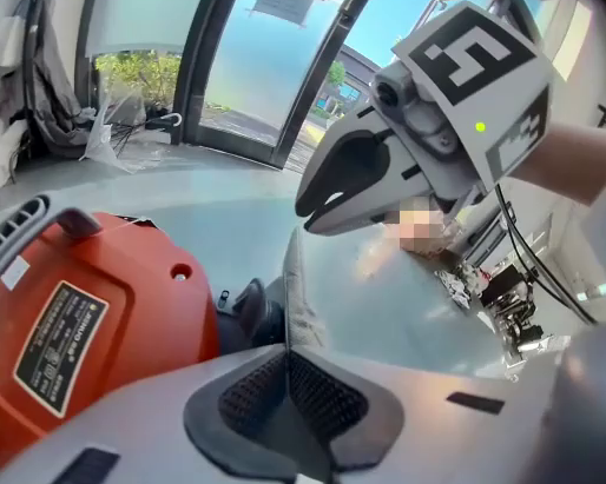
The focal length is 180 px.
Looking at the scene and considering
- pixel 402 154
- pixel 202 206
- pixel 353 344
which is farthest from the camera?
pixel 202 206

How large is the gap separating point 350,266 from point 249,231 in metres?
0.54

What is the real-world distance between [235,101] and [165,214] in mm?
908

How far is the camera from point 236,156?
3.957 ft

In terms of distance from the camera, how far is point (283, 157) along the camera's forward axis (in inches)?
50.16

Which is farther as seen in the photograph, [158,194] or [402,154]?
[158,194]

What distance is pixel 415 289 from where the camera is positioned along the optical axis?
108.1cm

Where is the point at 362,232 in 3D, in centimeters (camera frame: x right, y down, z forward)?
(42.0, -7.0, 124.4)

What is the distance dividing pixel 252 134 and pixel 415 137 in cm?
133.4

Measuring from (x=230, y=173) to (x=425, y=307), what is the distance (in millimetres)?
1477

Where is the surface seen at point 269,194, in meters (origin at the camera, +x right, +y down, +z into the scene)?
(-0.193, -0.278, 1.025)

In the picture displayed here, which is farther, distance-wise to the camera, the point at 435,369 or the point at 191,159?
the point at 191,159

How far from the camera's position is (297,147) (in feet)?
7.21

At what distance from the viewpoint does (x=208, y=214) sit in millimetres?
706

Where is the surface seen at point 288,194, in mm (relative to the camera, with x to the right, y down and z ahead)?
(-91, -301, 1126)

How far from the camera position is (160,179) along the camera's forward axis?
28.20 inches

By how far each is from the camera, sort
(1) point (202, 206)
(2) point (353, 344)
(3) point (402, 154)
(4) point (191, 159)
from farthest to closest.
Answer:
(4) point (191, 159) > (1) point (202, 206) > (2) point (353, 344) > (3) point (402, 154)

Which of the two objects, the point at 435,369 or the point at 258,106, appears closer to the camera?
the point at 435,369

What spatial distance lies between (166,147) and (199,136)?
0.798 feet

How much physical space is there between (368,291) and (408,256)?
78.0 centimetres

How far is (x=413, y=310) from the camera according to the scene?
91.3cm

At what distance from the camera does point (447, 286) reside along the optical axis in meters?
1.39

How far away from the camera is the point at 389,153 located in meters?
0.10
